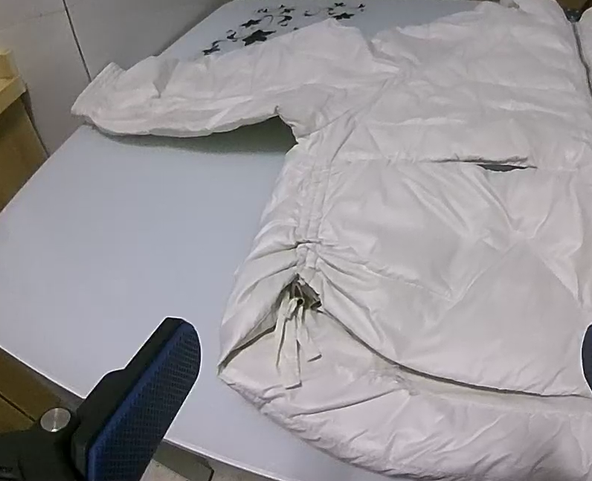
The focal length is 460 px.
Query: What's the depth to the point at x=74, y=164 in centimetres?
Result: Around 60.1 cm
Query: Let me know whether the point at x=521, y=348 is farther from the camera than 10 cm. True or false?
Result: True
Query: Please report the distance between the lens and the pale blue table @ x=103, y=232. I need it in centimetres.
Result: Around 49.0 cm
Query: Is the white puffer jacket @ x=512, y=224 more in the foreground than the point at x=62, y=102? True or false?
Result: True
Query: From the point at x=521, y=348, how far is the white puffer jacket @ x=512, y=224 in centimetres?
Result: Around 10.9 cm
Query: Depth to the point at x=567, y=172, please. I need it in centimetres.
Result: Around 34.5 cm
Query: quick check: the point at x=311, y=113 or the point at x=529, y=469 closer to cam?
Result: The point at x=529, y=469
